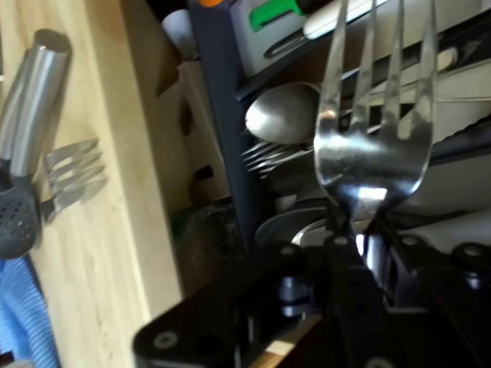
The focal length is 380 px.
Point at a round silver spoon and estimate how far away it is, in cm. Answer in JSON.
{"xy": [282, 113], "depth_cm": 32.6}
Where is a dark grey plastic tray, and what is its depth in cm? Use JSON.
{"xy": [217, 102], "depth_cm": 38.2}
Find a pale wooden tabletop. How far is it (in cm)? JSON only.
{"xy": [84, 265], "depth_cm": 31.9}
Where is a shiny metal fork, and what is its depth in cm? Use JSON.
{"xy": [374, 159], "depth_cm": 13.8}
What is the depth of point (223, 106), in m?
0.388
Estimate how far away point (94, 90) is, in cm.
23.4
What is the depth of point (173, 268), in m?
0.245
